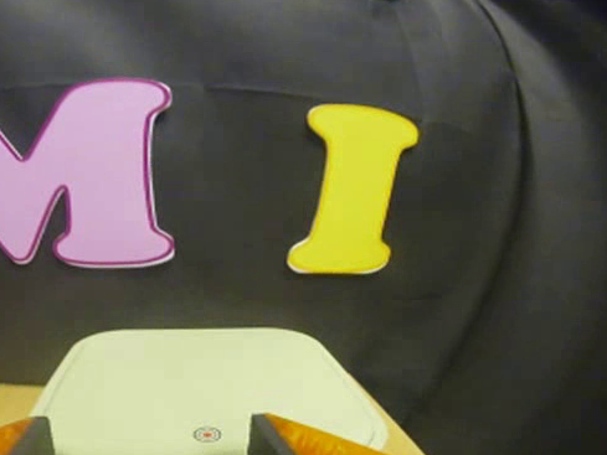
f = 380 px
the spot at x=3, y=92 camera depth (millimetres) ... 310
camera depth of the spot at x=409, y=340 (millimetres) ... 711
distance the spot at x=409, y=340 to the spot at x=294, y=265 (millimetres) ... 343
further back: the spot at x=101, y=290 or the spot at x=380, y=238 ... spot at x=380, y=238
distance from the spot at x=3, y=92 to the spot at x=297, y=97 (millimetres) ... 361
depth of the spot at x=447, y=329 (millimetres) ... 749
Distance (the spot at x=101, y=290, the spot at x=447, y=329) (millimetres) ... 694
